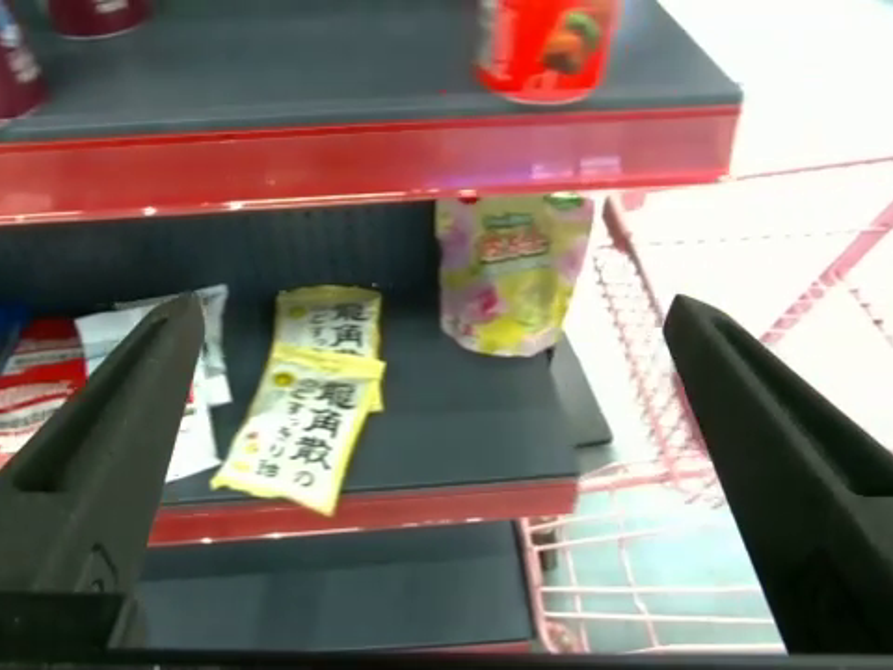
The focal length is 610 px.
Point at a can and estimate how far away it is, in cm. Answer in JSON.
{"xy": [546, 36], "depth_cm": 28.6}
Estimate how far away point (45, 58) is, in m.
0.362
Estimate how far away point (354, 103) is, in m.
0.309
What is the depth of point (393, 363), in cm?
73.4
